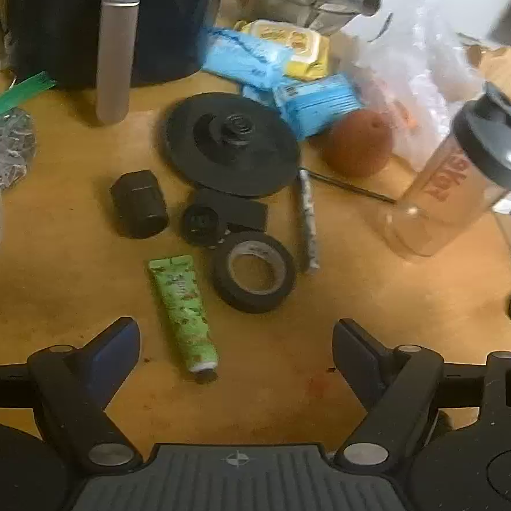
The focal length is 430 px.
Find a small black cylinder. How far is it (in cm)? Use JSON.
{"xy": [138, 204], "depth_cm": 35.2}
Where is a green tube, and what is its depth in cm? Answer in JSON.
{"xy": [183, 313], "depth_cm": 33.0}
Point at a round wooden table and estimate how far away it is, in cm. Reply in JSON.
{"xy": [21, 306], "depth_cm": 31.3}
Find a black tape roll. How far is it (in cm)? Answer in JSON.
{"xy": [254, 271], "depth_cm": 38.9}
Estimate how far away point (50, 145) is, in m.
0.41
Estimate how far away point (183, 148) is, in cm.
42.8
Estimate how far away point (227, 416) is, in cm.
31.2
